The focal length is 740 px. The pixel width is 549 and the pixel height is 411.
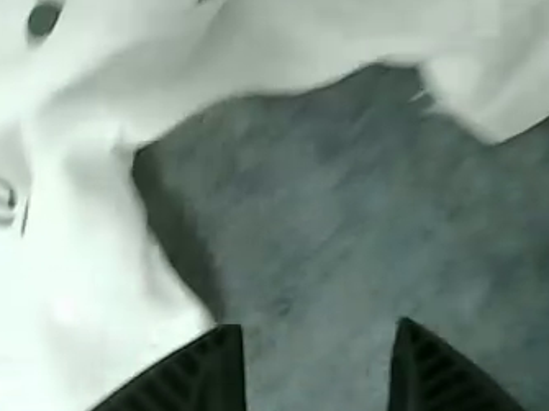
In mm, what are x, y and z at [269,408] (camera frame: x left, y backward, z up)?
(2, -226, -62)

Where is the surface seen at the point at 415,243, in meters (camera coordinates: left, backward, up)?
(-0.040, -0.208, -0.011)

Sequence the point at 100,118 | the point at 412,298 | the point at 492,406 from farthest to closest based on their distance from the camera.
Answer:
1. the point at 412,298
2. the point at 100,118
3. the point at 492,406

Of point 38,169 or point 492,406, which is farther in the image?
point 38,169

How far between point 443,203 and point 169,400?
0.117 m

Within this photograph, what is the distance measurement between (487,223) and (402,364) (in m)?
0.092

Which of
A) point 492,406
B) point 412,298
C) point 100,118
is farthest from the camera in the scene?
point 412,298

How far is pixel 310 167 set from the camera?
8.00 inches

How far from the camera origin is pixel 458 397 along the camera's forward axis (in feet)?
0.357

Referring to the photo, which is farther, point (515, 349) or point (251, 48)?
point (515, 349)

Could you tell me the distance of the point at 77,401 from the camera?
0.209 meters

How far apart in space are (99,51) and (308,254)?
0.259 feet

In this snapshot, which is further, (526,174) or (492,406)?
(526,174)

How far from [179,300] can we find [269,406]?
0.046 m

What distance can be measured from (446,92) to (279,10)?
4.8 cm

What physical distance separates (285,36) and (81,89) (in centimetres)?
5.5

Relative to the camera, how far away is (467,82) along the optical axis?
190 mm

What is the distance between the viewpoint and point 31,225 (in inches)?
8.02

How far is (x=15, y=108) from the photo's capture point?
0.195 meters

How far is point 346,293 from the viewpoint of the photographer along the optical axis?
214 mm

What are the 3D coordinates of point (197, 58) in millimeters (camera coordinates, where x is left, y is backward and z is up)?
(20, -195, 39)

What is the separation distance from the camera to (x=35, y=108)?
19.4 cm

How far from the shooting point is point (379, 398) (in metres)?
0.223
